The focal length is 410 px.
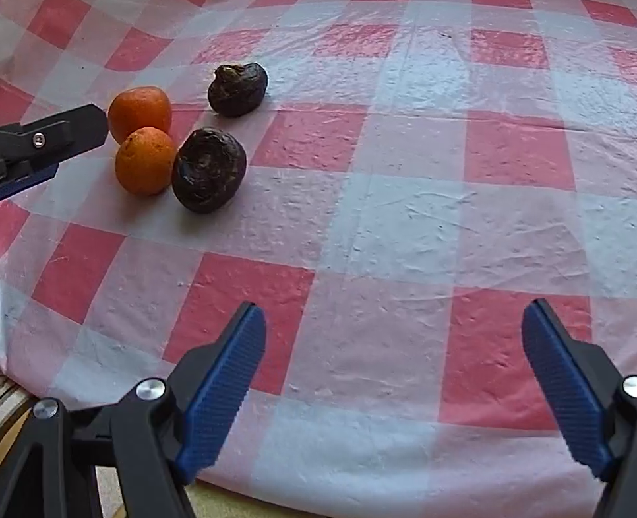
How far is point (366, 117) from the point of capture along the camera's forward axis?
218 millimetres

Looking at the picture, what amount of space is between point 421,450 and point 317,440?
3.5 centimetres

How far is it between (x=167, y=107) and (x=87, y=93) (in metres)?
0.166

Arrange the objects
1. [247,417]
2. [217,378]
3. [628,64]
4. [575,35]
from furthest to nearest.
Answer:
1. [575,35]
2. [628,64]
3. [247,417]
4. [217,378]

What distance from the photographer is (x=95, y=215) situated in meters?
0.223

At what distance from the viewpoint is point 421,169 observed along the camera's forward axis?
18.9 centimetres

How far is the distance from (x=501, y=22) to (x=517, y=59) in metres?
0.062

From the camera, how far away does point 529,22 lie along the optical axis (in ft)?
0.838

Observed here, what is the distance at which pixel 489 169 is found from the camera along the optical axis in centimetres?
18.0

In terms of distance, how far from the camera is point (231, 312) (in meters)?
0.169

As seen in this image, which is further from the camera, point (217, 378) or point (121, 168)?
point (121, 168)

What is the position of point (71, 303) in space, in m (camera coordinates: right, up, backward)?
(-0.135, -0.028, -0.191)

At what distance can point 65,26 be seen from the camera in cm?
31.1

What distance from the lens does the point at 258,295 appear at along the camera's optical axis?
171 mm

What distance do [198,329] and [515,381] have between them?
127 mm

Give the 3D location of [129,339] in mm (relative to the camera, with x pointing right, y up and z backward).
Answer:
(-88, -39, -172)

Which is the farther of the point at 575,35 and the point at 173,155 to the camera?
the point at 575,35

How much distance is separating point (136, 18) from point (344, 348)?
0.394m

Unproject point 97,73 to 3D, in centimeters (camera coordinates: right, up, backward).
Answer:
(-22.6, 16.7, -32.8)

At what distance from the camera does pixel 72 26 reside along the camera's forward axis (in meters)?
0.314

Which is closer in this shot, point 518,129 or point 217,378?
point 217,378

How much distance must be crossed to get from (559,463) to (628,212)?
12.1cm

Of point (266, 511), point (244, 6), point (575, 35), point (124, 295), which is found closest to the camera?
point (266, 511)
